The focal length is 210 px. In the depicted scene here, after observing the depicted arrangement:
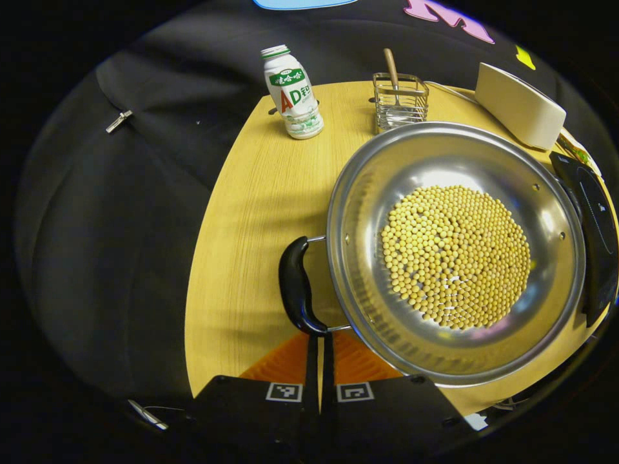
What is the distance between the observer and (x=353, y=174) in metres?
0.16

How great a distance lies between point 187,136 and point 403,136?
2.260ft

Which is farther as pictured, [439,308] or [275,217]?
[275,217]

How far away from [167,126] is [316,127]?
55.3 centimetres

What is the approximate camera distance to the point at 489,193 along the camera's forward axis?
0.18 meters

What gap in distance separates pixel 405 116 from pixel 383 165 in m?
0.16

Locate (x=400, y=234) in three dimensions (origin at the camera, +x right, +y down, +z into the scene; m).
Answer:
(0.088, 0.002, 0.190)

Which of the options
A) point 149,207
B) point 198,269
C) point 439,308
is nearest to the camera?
point 439,308

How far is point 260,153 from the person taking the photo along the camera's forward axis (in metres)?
0.33

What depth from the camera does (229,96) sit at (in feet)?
1.59

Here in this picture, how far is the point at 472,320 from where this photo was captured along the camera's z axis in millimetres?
133

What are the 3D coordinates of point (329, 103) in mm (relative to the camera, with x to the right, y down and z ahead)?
(37, -325, 380)

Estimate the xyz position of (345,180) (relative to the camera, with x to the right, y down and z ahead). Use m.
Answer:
(0.027, -0.045, 0.154)

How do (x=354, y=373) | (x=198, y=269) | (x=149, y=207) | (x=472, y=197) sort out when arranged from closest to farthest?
(x=354, y=373) < (x=472, y=197) < (x=198, y=269) < (x=149, y=207)

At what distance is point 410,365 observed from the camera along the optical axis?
0.10m

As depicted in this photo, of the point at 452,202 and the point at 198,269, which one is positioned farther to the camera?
the point at 198,269

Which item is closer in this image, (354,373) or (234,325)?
(354,373)

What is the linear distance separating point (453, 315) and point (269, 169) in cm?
32.0

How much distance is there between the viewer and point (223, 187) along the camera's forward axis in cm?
30.8

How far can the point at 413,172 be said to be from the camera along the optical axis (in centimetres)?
19.6

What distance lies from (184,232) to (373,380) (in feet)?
2.18

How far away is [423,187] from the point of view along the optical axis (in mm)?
200

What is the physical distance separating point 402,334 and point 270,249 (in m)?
0.17
